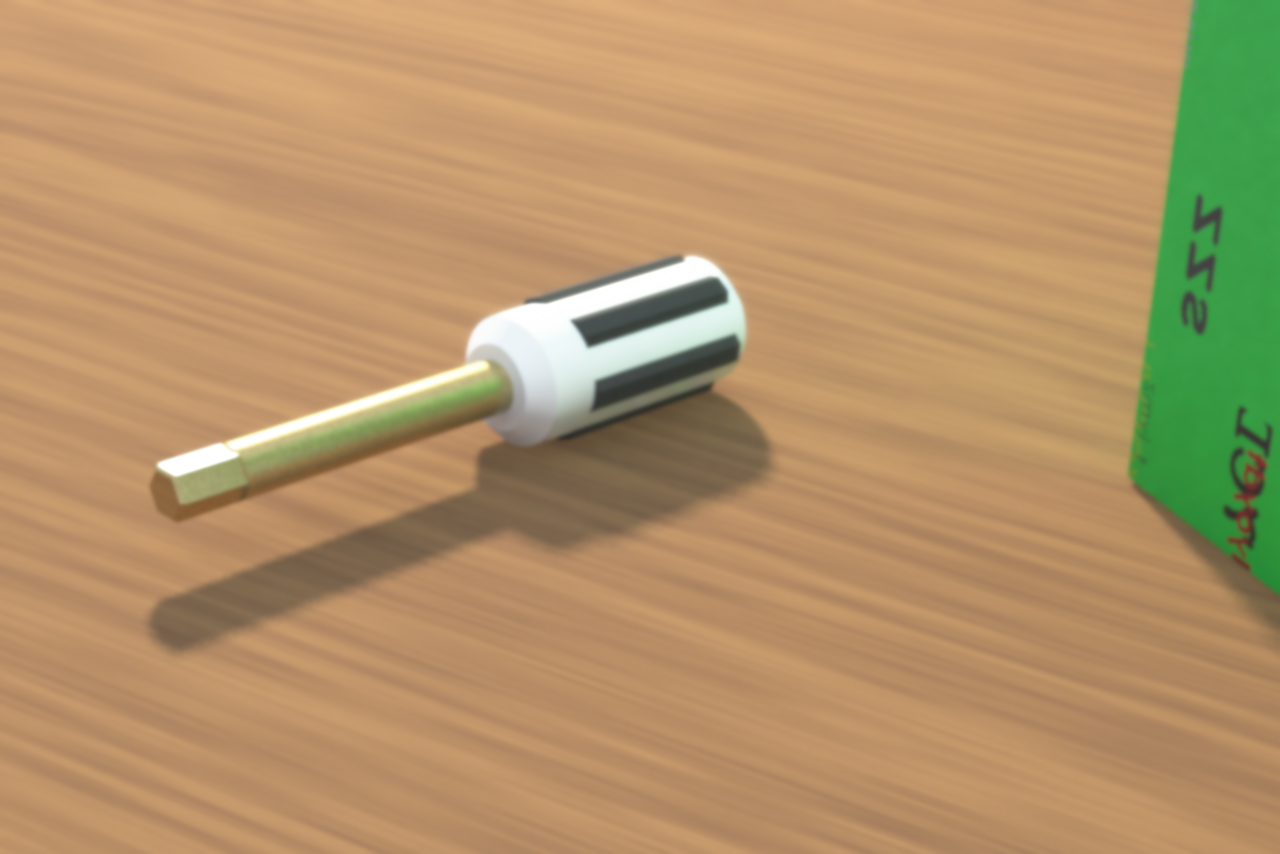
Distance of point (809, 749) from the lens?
29.8cm or so.
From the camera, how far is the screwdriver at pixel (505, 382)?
The depth is 36.0cm.
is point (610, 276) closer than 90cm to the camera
yes
